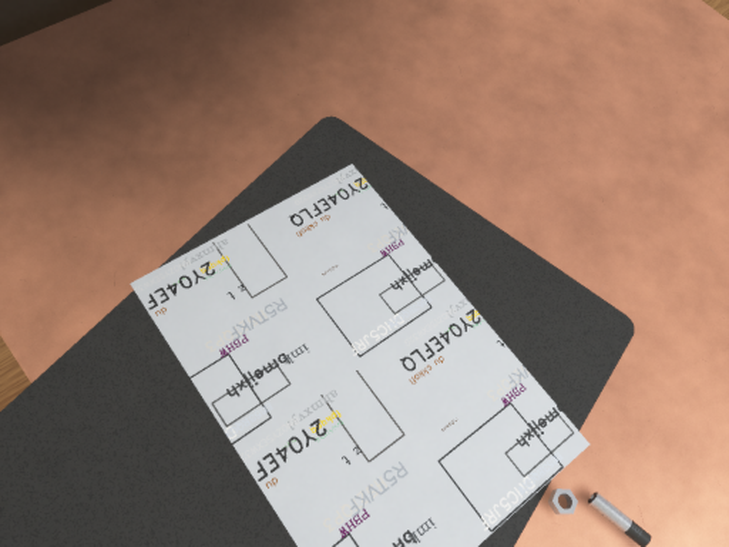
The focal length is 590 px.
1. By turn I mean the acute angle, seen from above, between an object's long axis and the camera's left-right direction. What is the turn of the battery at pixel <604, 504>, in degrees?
40°
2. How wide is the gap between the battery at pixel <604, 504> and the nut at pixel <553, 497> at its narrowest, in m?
0.01 m
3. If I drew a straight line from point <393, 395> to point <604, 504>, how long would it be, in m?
0.16 m
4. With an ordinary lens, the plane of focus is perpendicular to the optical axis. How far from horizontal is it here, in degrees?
27°
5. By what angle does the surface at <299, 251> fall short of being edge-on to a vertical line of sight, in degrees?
90°
